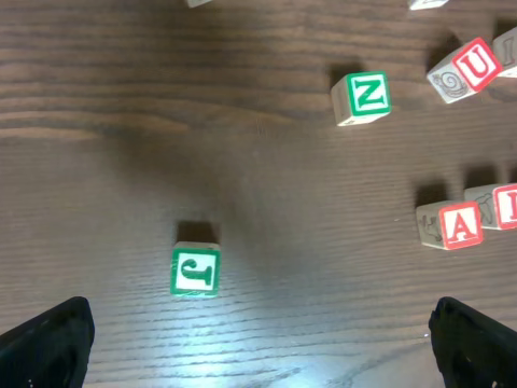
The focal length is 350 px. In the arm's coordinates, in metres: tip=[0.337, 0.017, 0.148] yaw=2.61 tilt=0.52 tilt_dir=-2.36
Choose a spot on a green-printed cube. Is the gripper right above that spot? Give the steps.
Green-printed cube: at (195, 275)
Spot straight below the gripper: (225, 252)
Error right in the picture: about -0.021 m
Error up in the picture: about -0.010 m
Picture right, in the arm's axes = (cos(yaw), sin(yaw)) = (cos(2.61), sin(2.61)) = (-0.862, 0.507)
Picture up, in the arm's axes = (-sin(yaw), cos(yaw)) = (-0.507, -0.862)
Move = error right * picture right + error up * picture up = -0.021 * (-0.862, 0.507) + (-0.010) * (-0.507, -0.862) = (0.023, -0.002) m
New position = tip + move = (0.337, 0.017) + (0.023, -0.002) = (0.360, 0.015) m
Distance to move = sqrt(0.023^2 + (-0.002)^2) = 0.023 m
Lined up (within 0.02 m)? 0.023 >= 0.02, so no
